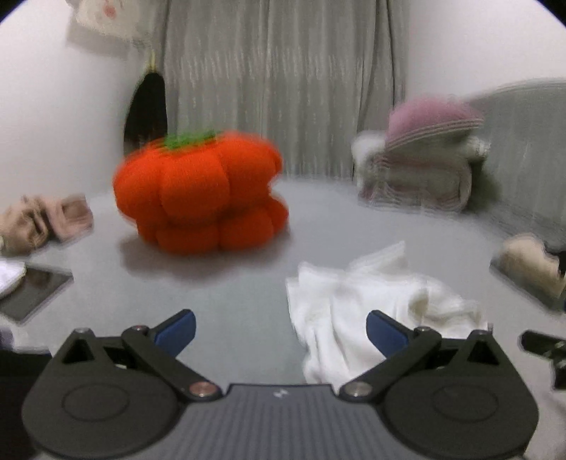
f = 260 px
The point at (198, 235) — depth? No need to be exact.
49 cm from the camera.

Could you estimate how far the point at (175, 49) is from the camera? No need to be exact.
It's roughly 189 cm from the lens.

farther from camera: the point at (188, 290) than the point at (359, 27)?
no

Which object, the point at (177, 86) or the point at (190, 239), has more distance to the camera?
That's the point at (177, 86).

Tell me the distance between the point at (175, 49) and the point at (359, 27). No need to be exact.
Just about 174 cm.

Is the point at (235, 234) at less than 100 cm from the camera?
yes

